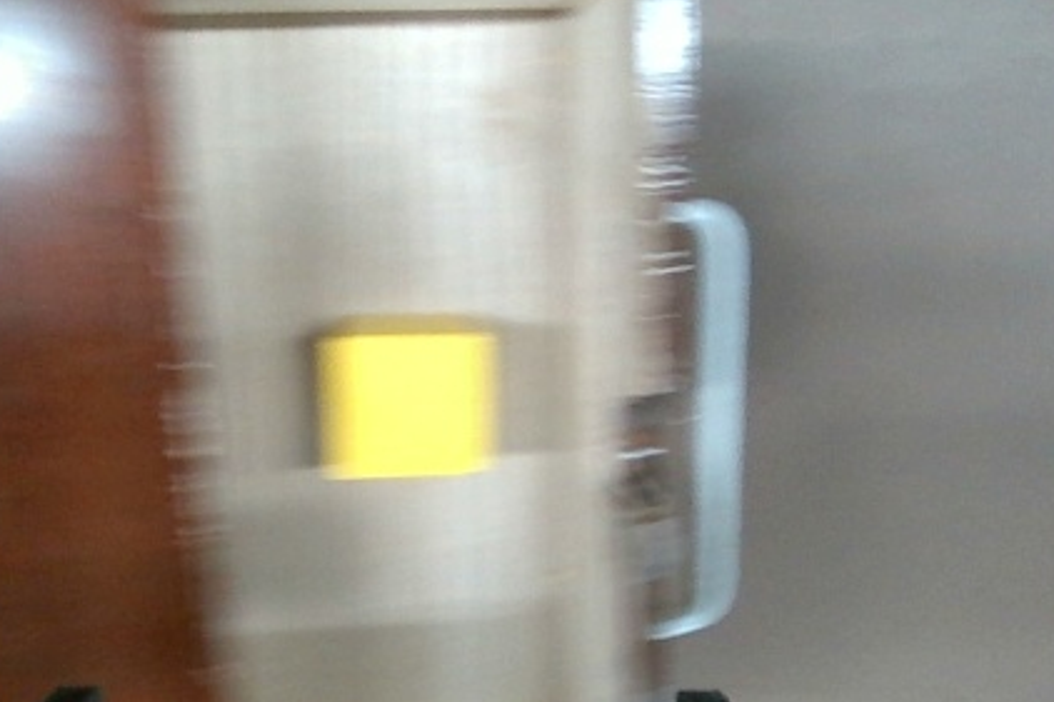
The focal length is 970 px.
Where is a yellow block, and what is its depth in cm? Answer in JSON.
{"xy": [405, 383], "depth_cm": 34.0}
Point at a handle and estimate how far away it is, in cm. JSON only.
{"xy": [718, 400], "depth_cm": 50.7}
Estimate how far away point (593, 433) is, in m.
0.36
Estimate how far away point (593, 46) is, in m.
0.34
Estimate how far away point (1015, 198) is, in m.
0.49
